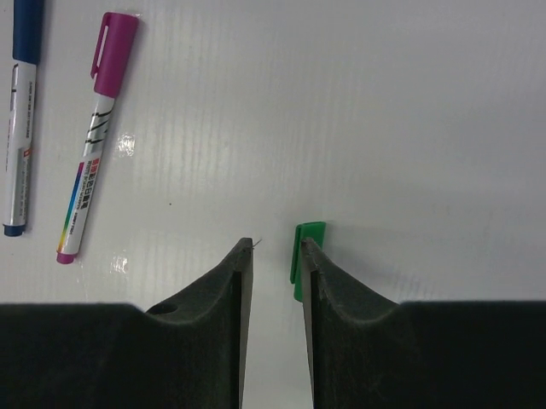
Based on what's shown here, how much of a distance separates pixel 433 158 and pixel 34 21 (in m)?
0.215

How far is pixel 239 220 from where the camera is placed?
6.97 inches

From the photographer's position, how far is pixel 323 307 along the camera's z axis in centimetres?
7.7

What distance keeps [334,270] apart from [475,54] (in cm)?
11.9

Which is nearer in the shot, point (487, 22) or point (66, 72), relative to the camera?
point (487, 22)

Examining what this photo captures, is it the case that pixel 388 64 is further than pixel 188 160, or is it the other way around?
pixel 188 160

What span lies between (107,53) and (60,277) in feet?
0.441

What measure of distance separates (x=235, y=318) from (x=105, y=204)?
0.137 metres

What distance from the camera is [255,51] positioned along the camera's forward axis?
0.162 meters

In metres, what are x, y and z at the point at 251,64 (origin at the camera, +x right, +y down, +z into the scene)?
(-0.013, -0.071, 0.163)

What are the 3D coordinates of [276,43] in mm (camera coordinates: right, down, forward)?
(-1, -80, 160)

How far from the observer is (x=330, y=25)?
0.506 feet

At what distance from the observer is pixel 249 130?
0.169 meters

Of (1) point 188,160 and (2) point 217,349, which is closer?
(2) point 217,349

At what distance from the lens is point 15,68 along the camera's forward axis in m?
0.177

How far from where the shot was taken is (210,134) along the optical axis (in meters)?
0.173

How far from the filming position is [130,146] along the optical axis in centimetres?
18.2
